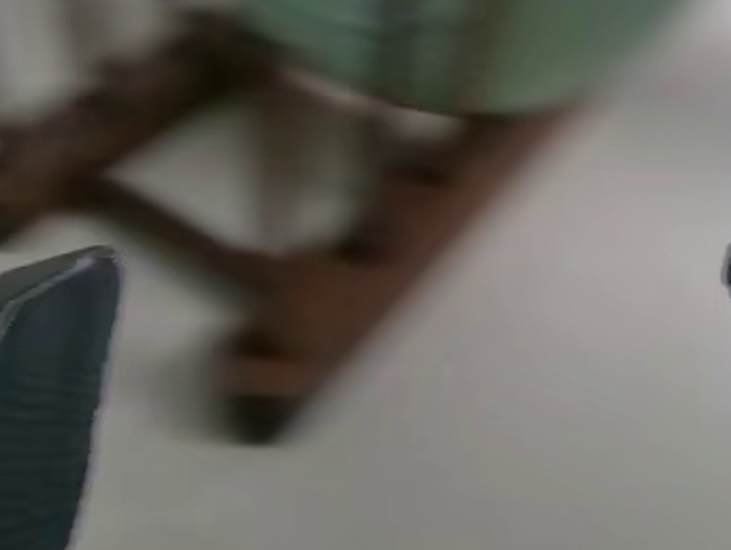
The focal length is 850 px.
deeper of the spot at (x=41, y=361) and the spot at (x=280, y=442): the spot at (x=280, y=442)
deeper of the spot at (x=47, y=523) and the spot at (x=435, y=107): the spot at (x=435, y=107)
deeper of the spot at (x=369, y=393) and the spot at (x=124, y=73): the spot at (x=124, y=73)
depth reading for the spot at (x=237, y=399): 19.0 cm
